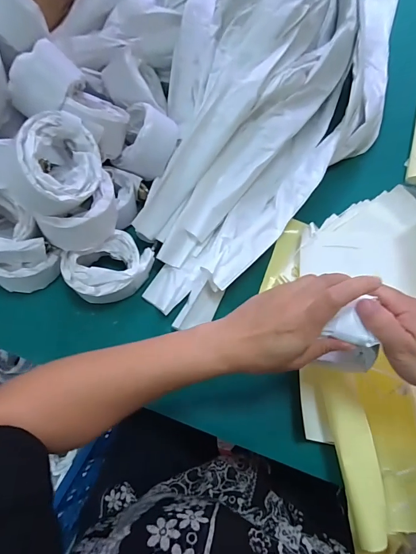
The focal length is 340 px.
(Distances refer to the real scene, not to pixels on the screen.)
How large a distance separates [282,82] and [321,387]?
0.401 meters

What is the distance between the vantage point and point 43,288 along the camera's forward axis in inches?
18.60

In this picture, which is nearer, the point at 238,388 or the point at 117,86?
the point at 238,388

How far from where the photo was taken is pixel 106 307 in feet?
1.517

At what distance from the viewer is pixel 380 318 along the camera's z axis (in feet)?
0.929

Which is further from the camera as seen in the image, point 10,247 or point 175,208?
point 175,208

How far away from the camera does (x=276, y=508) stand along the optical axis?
41.5cm

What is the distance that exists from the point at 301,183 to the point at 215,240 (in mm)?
147

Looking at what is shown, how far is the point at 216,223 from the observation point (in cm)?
46.9

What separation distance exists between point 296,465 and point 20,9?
0.604 meters

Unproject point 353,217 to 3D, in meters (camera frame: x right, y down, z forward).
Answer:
(0.213, -0.087, 0.507)

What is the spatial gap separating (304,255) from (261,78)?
9.24 inches

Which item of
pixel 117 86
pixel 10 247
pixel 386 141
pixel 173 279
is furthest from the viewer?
pixel 386 141

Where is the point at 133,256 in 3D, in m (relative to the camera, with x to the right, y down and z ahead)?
(-0.095, -0.025, 0.442)

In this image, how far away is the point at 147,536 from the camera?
225mm

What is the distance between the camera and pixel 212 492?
41.6 centimetres

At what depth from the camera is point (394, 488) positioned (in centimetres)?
36.2

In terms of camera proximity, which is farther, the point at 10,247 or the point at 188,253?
the point at 188,253

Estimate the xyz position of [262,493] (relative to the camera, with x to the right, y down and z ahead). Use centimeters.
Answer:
(6.9, 27.8, 42.2)

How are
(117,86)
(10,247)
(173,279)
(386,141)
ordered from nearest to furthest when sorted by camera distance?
(10,247), (173,279), (117,86), (386,141)

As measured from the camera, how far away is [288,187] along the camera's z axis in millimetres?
494

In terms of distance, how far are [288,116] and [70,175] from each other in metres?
0.303

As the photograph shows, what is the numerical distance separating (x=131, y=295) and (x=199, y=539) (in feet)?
0.974
